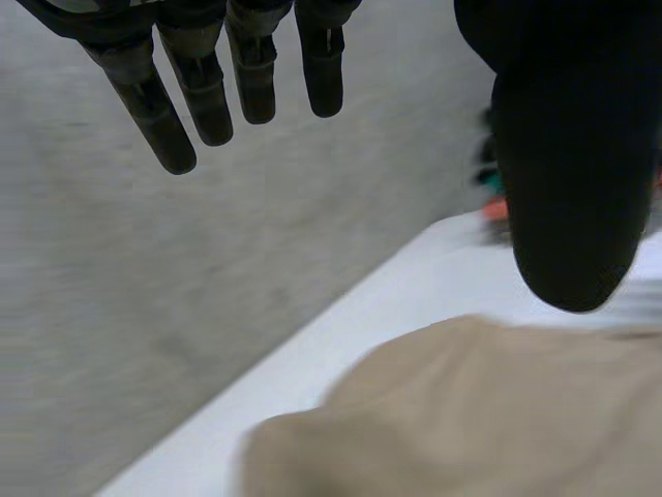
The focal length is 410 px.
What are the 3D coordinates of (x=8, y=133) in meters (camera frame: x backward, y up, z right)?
(-0.489, 0.144, -0.392)

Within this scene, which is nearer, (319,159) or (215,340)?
(215,340)

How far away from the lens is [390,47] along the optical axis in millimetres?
889

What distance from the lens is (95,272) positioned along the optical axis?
52.9cm

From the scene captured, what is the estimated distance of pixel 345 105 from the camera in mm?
801

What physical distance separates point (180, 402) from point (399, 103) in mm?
725

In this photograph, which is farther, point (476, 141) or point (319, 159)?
point (476, 141)

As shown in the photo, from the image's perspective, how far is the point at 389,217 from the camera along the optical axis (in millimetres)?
845

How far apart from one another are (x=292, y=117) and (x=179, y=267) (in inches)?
13.09

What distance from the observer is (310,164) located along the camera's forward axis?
742 mm

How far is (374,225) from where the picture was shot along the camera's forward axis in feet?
2.69

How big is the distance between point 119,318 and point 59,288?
0.264ft

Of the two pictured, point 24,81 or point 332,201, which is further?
point 332,201

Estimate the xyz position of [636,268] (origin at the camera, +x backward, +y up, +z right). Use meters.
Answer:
(-0.408, -0.017, 0.309)

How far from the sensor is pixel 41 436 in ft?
1.59

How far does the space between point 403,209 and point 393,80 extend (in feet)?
0.94

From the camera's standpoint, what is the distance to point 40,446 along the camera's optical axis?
1.581ft
